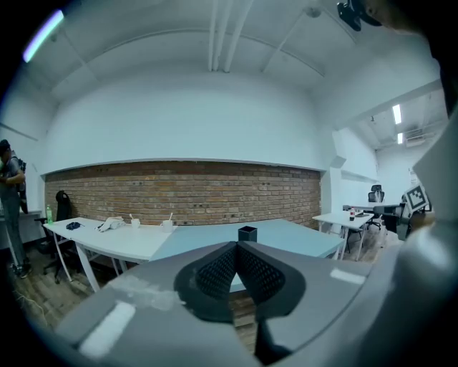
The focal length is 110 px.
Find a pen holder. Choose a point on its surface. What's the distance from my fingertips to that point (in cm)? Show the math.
Where the fingertips would meet: at (238, 235), depth ≈ 11.0 cm
Pen holder: at (247, 234), depth ≈ 55.2 cm
Forward = object depth − fingertip depth = 55.2 − 11.0 = 44.2 cm
Right of the fingertips ≈ 8.3 cm
Down from the fingertips ≈ 20.7 cm
Straight-line distance = √(forward² + right² + down²) = √(44.2² + 8.3² + 20.7²) = 49.5 cm
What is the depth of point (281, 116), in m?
1.156
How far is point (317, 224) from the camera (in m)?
1.350
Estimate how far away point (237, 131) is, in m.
1.016
